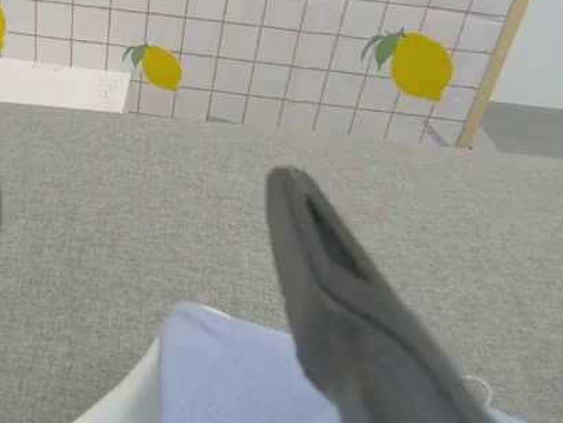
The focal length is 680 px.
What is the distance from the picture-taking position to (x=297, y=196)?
10.0 cm

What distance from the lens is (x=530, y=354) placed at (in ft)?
0.97

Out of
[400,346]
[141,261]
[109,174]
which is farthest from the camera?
[109,174]

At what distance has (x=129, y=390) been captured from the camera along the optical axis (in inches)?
8.87

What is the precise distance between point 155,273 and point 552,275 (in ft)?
0.59

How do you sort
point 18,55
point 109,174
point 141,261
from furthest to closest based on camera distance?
1. point 18,55
2. point 109,174
3. point 141,261

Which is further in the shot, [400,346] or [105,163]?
[105,163]

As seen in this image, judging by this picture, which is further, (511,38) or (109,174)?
(511,38)

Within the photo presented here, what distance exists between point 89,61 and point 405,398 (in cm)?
88.0

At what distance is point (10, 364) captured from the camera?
22.7cm

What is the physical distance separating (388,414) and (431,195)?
320 mm

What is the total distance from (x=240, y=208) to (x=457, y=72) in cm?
68.8

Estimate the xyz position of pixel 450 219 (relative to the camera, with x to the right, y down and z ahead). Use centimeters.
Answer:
(8.0, 0.2, 36.5)

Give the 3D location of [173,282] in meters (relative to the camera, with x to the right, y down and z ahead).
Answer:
(-0.044, 0.029, 0.277)

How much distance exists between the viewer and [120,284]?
27.0 centimetres

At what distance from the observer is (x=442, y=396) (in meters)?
0.07

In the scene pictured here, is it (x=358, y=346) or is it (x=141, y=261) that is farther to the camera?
(x=141, y=261)

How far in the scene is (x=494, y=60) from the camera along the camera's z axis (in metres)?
0.94

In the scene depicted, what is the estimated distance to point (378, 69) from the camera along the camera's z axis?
933mm

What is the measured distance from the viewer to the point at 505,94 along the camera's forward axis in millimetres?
1195

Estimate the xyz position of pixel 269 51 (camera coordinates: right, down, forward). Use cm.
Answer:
(-1.5, -21.2, 90.1)

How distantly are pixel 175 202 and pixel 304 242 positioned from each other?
23.8cm
